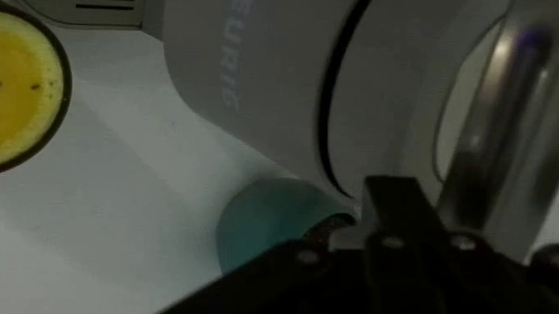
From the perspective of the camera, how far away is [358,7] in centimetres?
19.5

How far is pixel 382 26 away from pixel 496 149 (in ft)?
0.18

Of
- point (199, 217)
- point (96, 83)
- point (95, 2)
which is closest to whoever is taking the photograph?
point (95, 2)

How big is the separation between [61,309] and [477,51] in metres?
0.46

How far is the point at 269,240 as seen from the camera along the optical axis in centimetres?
57.0

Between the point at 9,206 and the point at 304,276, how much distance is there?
39.8cm

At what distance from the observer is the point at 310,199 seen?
60.1 centimetres

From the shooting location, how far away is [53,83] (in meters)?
0.33

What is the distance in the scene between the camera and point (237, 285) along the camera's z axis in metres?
0.11

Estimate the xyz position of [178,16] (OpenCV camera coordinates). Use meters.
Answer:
(-0.041, -0.058, 0.249)

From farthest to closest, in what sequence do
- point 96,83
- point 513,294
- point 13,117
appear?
point 96,83 → point 13,117 → point 513,294

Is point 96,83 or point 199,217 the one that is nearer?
point 96,83

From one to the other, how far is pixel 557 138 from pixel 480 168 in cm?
2.0

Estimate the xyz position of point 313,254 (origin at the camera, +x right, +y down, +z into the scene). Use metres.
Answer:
(0.007, 0.019, 0.120)

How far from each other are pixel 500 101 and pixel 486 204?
0.03 m

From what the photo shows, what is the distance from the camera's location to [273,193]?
0.61 metres

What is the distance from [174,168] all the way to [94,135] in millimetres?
95

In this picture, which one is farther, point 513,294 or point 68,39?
point 68,39

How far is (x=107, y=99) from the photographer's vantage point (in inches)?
18.54

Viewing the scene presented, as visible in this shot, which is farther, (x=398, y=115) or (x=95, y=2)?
(x=95, y=2)

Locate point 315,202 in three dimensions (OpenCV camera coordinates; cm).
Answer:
(3.6, 4.5, 60.0)

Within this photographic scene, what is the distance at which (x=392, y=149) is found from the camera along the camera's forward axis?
192 mm

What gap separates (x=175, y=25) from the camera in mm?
252
